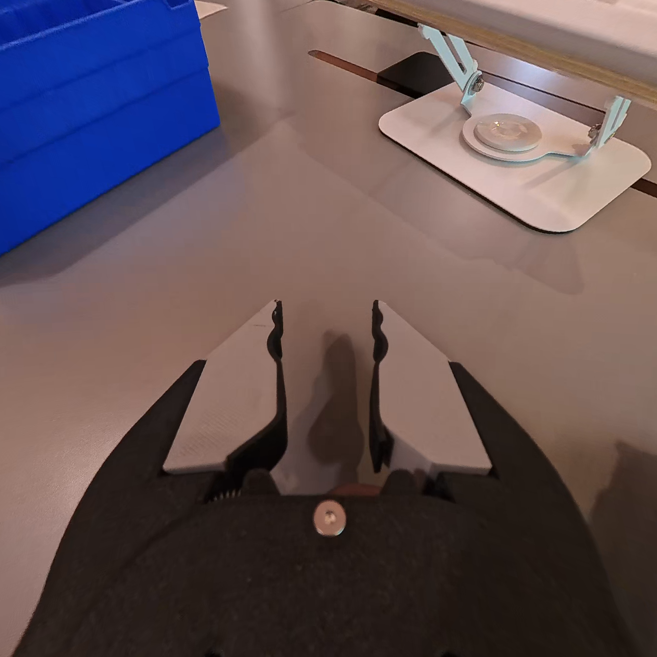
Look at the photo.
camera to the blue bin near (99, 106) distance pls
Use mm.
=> 218 millimeters, roughly.
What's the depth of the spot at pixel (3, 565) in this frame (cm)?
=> Maybe 13.2 centimeters.
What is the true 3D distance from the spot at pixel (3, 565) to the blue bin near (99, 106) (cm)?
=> The distance is about 30.2 centimeters.
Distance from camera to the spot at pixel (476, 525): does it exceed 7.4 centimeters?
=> Nope.
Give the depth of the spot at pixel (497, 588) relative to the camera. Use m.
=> It's roughly 0.042 meters from the lens.
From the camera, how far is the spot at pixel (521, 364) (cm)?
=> 17.3 centimeters or so.
